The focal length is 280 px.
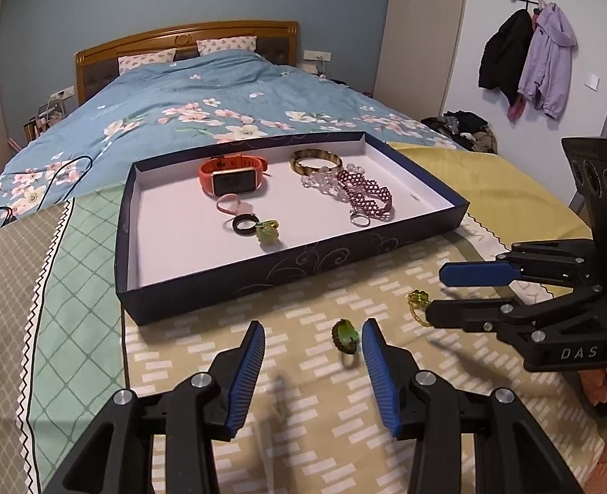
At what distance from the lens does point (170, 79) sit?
1249 millimetres

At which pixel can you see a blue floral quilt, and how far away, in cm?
(220,98), 82.7 cm

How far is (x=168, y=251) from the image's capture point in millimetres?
192

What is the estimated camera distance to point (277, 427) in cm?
11.1

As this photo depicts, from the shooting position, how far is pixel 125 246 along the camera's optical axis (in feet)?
0.527

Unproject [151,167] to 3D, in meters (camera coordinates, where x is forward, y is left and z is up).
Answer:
(0.253, 0.161, 0.085)

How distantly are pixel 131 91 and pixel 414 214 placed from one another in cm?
156.7

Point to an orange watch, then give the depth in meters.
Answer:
(231, 178), 0.240 meters

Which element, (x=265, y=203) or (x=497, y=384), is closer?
(x=497, y=384)

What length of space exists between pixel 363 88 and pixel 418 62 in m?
0.706

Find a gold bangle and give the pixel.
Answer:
(315, 161)

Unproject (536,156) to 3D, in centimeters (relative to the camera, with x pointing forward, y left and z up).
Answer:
(109.9, -133.1, 53.8)

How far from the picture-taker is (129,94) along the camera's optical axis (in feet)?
3.506

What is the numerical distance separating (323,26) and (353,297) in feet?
8.247

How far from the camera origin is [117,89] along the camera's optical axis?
115.3cm

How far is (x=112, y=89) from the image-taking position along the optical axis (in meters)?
1.170

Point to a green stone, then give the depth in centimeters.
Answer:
(345, 337), 14.5 centimeters

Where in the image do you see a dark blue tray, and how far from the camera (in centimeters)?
(265, 277), 16.6 centimeters

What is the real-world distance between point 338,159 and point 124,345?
0.286m

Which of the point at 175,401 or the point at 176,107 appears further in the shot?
the point at 176,107

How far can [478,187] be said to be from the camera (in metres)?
0.333

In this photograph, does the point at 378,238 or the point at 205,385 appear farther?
the point at 378,238
